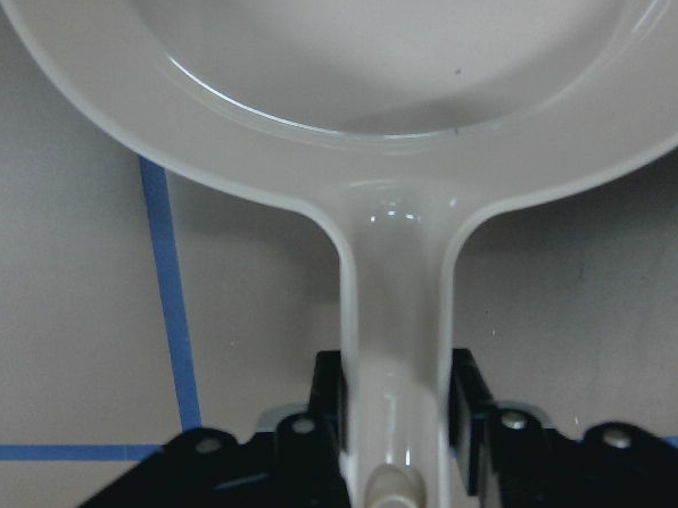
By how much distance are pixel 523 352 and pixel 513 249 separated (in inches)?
2.00

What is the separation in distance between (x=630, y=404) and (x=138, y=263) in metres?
0.23

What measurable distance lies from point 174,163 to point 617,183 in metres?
0.17

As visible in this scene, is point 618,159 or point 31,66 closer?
point 618,159

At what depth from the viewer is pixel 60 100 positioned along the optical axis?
0.21 metres

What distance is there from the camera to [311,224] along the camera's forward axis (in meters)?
0.22

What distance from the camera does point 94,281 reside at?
9.24 inches

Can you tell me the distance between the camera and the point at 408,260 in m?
0.15

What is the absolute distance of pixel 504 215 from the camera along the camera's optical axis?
0.22 metres

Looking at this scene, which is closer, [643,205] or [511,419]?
[511,419]

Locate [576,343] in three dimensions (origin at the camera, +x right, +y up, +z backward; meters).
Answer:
(0.107, -0.041, -0.237)

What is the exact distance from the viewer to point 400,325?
5.98 inches

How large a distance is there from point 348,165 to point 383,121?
1.23 inches

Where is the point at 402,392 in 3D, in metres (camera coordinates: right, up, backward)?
(0.018, -0.040, -0.151)

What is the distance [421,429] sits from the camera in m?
0.15

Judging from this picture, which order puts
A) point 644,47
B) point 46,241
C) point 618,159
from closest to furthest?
point 618,159 → point 644,47 → point 46,241

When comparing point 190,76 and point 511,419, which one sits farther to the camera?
point 190,76

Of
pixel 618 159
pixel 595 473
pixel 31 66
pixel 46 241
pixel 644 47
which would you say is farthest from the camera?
pixel 46 241

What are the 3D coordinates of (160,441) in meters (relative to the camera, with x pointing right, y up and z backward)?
(-0.087, -0.092, -0.263)

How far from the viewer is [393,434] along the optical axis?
5.94 inches

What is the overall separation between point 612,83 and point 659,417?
16.6 centimetres

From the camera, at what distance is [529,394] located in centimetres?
24.7

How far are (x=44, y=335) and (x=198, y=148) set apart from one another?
14.5 centimetres
